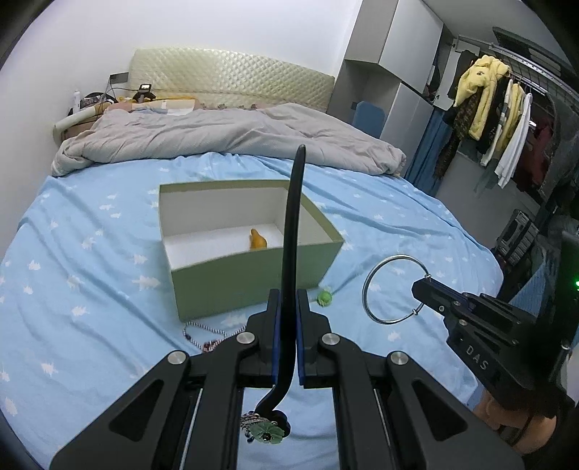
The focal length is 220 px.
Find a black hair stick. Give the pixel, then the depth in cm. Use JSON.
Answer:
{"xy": [291, 253], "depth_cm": 10.5}

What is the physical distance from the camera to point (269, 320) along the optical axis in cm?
8.9

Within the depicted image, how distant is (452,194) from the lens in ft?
6.099

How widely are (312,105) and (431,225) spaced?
156.4cm

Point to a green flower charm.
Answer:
(266, 430)

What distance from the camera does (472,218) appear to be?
165.0cm

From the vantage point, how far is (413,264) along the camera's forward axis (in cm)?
48.9

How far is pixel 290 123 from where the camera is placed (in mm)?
1137

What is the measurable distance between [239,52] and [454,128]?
167.5 centimetres

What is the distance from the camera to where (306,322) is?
0.087m

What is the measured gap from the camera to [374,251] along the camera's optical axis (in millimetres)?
490

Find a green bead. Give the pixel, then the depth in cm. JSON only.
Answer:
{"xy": [324, 298], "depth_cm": 34.3}

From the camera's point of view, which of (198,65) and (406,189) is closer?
(406,189)

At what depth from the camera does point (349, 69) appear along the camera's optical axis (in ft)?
5.270

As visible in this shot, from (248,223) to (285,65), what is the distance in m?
1.692

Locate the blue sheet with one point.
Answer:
(90, 289)

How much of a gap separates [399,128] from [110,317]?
2.385 metres

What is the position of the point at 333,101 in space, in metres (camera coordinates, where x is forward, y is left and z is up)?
(1.797, -0.453, 1.301)

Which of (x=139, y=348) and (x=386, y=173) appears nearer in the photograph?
(x=139, y=348)

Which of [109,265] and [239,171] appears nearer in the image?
[109,265]

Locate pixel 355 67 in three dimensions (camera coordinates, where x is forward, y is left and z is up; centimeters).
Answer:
(160.3, -67.3, 164.4)
